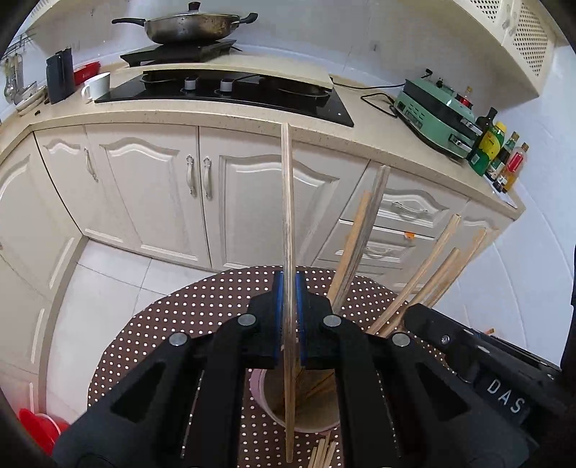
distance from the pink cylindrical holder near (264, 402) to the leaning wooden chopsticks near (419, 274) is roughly 136 millimeters
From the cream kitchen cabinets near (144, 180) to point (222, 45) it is 476 millimeters.
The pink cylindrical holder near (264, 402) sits 113 millimeters from the camera.
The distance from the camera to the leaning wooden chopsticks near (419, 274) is 126 millimeters.
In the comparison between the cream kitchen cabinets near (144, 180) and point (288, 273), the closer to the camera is point (288, 273).
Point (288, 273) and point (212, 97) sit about 489 millimeters from each other.
